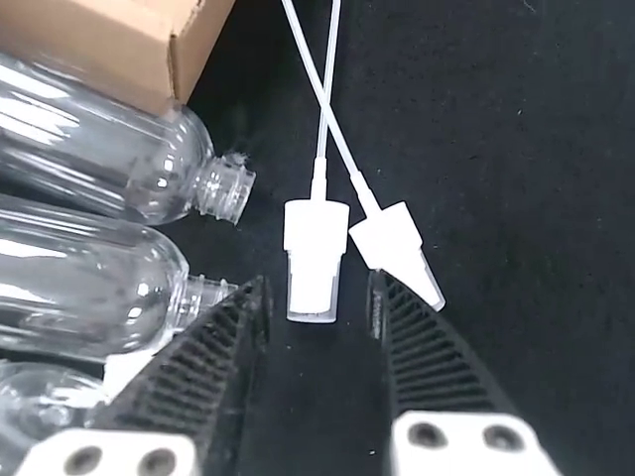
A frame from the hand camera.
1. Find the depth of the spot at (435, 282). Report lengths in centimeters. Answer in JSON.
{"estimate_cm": 18.2}
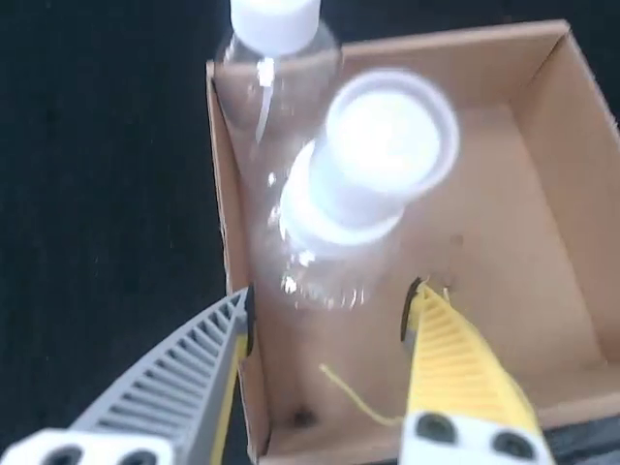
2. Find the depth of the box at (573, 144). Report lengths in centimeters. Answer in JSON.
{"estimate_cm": 19.5}
